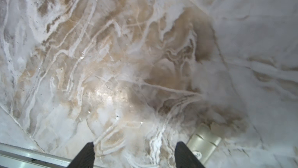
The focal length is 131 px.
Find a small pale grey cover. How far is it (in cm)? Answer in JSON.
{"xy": [204, 144], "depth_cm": 12.7}
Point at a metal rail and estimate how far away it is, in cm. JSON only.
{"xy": [12, 160], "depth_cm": 20.7}
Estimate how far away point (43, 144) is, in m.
0.182
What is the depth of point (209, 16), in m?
0.106
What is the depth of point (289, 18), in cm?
9.5
